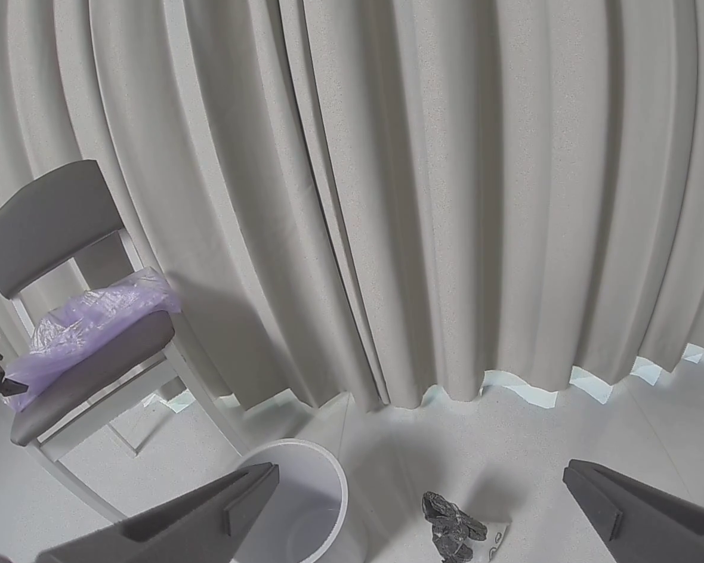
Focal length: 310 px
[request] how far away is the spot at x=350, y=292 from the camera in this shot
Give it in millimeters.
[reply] 618 millimeters
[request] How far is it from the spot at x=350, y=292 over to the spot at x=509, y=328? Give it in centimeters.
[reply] 37.6 centimeters
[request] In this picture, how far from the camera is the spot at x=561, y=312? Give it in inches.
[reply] 21.7 inches
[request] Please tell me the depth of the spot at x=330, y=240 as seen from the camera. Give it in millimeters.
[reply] 576 millimeters
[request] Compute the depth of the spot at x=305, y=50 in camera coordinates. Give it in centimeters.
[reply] 42.4 centimeters
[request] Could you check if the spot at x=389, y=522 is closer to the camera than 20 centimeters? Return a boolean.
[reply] False
